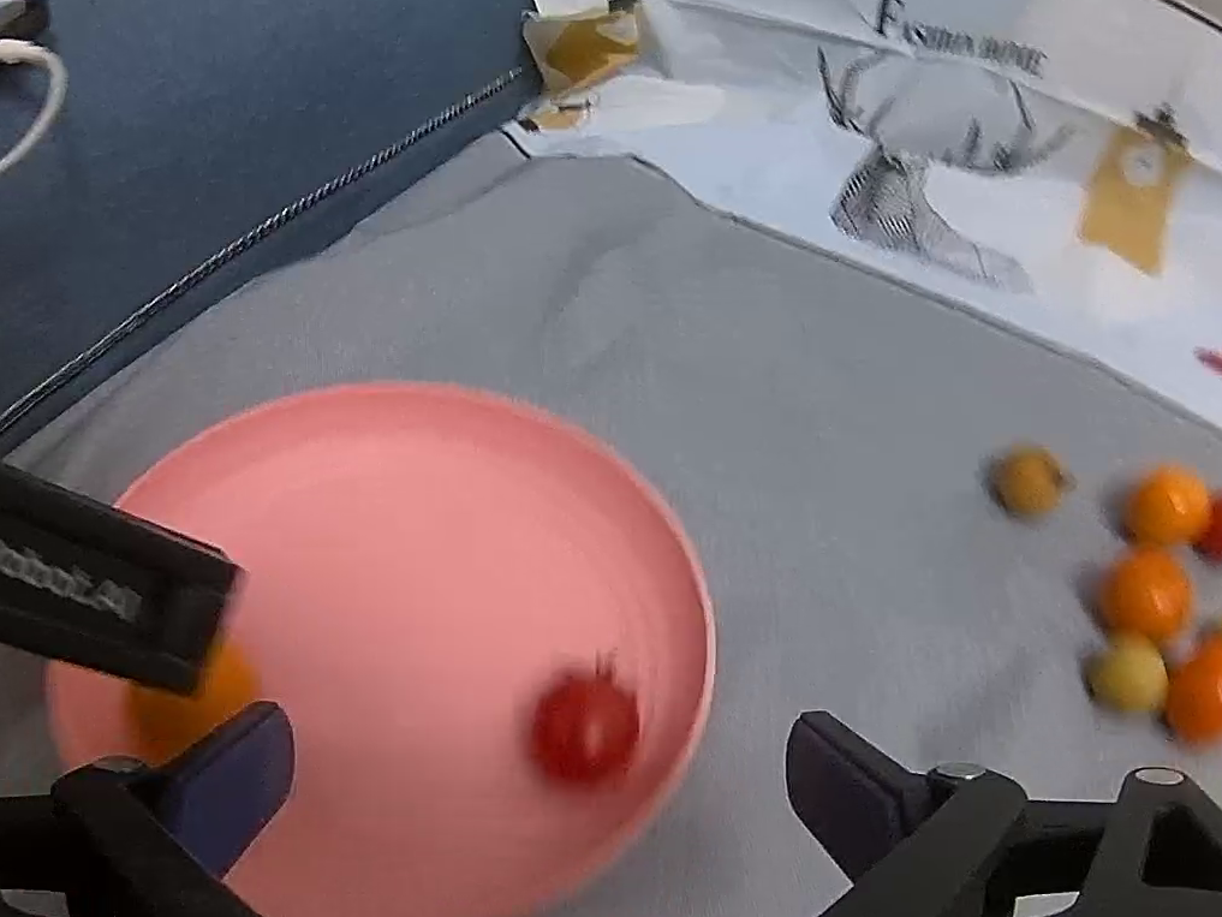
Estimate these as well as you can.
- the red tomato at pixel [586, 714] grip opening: 0.031 metres
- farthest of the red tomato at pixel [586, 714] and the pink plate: The pink plate
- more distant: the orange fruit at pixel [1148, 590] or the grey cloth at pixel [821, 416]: The grey cloth
